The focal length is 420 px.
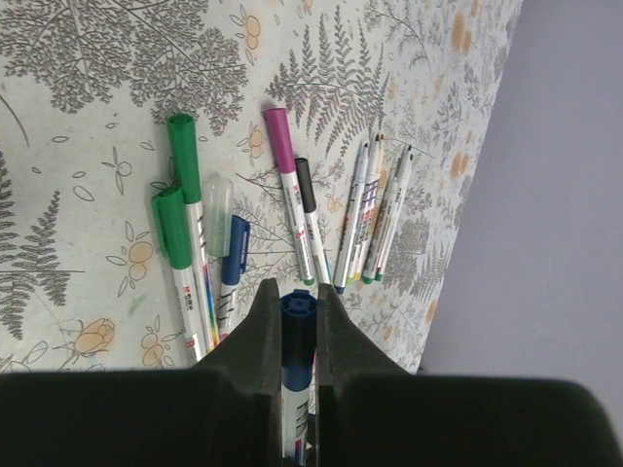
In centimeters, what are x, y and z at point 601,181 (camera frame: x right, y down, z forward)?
(43.6, -7.8, 62.6)

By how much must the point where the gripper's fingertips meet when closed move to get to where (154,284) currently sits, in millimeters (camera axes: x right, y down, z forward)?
(-78, 6, 64)

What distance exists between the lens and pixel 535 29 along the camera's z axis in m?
0.70

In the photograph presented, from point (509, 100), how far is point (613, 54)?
0.15m

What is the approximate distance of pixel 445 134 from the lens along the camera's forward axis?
517 mm

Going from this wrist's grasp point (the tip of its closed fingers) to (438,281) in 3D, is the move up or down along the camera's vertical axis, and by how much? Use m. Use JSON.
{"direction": "down", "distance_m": 0.057}

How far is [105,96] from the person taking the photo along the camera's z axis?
169 millimetres

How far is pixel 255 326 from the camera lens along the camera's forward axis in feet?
0.33

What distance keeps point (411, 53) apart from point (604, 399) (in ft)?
1.88

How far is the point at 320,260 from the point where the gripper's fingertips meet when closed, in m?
0.18

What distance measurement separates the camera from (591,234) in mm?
625

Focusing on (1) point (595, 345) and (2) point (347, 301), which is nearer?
(2) point (347, 301)

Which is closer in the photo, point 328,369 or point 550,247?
point 328,369

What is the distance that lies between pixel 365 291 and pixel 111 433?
417 mm

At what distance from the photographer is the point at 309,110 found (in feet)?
0.93

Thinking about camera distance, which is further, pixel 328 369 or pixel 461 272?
pixel 461 272

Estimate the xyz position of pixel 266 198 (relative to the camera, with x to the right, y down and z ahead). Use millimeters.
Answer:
(-29, -22, 268)

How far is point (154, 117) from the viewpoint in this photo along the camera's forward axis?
7.46 inches

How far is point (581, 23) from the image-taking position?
2.191 feet

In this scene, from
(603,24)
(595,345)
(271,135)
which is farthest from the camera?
(603,24)

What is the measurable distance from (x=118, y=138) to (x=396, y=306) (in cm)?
42.5

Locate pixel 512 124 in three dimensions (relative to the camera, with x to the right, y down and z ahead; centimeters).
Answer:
(33.6, -18.3, 69.9)

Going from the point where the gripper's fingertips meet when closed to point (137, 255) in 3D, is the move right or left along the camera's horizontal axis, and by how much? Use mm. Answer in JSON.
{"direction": "left", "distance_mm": 81}

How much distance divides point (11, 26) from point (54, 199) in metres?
0.06

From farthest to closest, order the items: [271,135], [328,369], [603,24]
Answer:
[603,24] → [271,135] → [328,369]

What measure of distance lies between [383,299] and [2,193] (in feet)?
1.30

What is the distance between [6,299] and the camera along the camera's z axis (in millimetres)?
157
